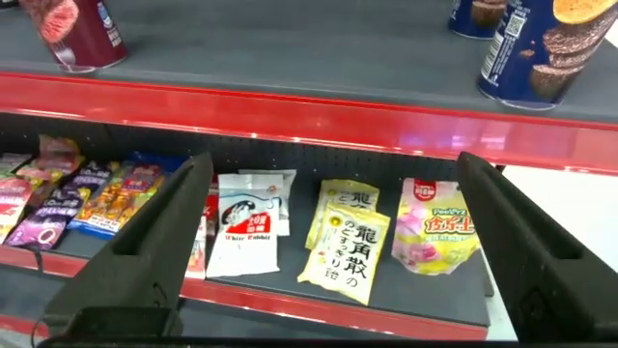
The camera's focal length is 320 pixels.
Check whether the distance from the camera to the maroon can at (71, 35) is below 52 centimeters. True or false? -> true
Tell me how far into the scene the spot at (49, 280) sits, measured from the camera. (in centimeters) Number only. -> 105.0
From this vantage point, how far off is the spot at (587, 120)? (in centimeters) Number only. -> 24.7
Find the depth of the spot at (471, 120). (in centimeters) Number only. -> 25.6
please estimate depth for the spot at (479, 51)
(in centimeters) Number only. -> 33.2
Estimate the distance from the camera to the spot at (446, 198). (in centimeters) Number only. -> 50.8
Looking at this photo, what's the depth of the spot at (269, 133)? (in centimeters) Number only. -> 28.3
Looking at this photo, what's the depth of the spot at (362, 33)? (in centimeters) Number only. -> 37.9
